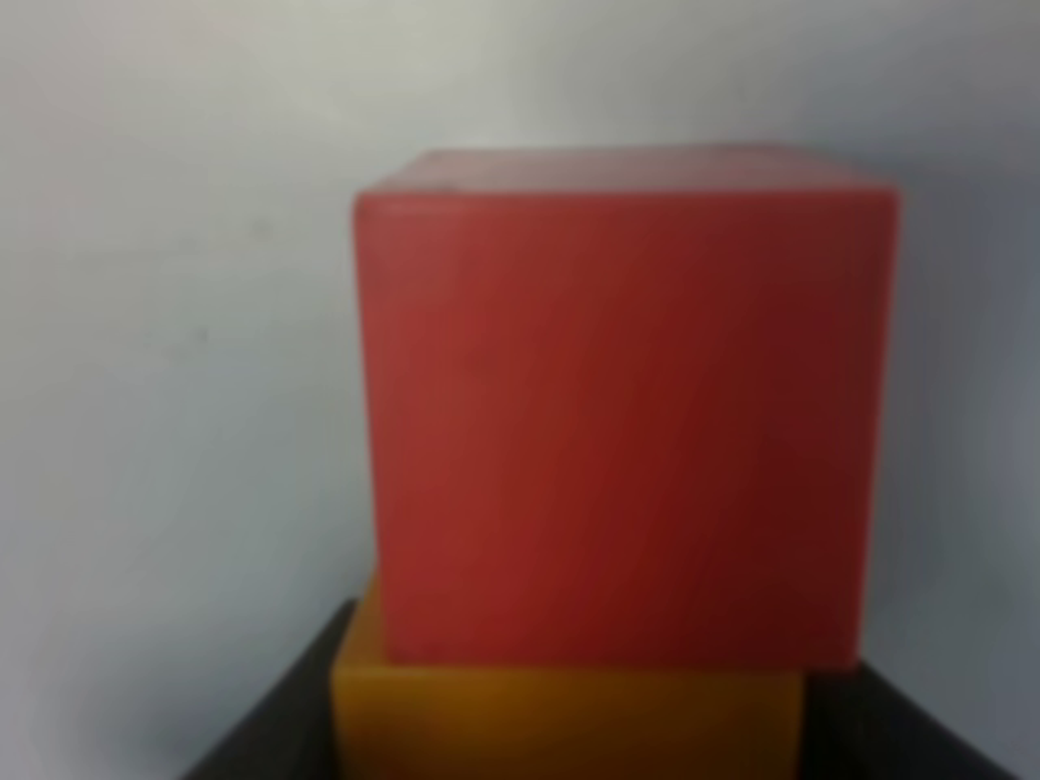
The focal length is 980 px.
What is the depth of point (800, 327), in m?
0.077
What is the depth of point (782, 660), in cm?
8.9
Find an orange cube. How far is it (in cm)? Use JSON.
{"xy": [569, 725], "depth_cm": 9.3}
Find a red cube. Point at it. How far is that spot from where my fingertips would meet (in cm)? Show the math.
Where the fingertips would meet: at (554, 647), depth ≈ 12.0 cm
Red cube: at (626, 407), depth ≈ 8.0 cm
Forward = object depth - fingertip depth = 8.0 - 12.0 = -4.0 cm
Right of the fingertips ≈ 0.4 cm
Down from the fingertips ≈ -3.0 cm
Distance = sqrt(forward^2 + right^2 + down^2) = sqrt((-4.0)^2 + 0.4^2 + (-3.0)^2) = 5.0 cm
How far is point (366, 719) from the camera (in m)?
0.094
